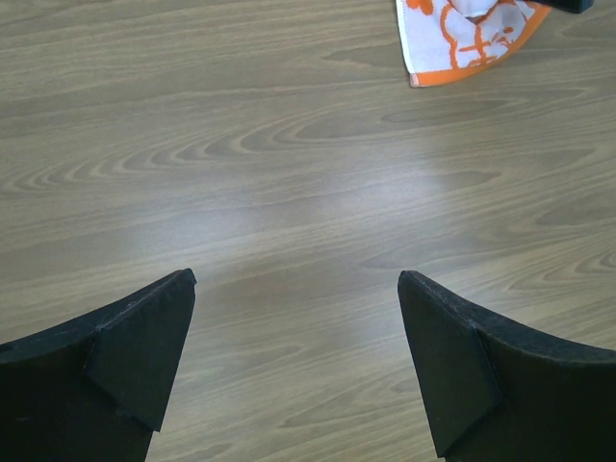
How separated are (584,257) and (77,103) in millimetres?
572

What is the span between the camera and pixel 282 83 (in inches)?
15.14

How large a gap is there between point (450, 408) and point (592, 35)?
55.1 cm

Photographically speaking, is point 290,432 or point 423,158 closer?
point 290,432

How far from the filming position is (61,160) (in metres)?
0.34

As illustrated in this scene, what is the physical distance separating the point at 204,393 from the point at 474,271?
31.1 cm

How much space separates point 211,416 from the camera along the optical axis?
1.191 ft

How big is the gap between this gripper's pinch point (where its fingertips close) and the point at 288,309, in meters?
0.24

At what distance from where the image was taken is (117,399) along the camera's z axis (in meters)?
0.09

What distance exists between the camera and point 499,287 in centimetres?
42.1

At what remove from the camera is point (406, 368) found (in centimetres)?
39.9

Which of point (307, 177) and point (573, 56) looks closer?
point (307, 177)

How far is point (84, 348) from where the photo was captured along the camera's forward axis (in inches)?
3.11

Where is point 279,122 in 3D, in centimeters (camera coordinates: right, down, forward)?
(-3.2, -11.6, 38.3)

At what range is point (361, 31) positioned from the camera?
1.316 ft

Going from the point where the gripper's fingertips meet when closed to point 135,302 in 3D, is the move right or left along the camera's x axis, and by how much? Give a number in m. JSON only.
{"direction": "left", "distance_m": 0.044}

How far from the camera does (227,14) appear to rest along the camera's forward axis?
1.235 feet

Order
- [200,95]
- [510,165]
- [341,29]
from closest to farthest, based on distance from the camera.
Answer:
[200,95], [341,29], [510,165]

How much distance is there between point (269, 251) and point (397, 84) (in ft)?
0.74

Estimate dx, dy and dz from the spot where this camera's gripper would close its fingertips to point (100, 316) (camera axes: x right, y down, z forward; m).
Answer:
(-0.049, 0.004, -0.053)

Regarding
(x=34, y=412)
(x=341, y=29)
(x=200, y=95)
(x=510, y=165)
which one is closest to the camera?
(x=34, y=412)

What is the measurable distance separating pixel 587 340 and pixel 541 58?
13.28 inches

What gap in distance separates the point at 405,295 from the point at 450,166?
12.30 inches

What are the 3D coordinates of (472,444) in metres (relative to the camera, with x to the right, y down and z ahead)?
(0.038, 0.049, 0.087)

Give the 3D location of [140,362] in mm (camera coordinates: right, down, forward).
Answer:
(-48, 35, 104)

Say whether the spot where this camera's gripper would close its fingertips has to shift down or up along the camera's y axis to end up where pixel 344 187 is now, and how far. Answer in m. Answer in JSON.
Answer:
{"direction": "up", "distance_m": 0.067}
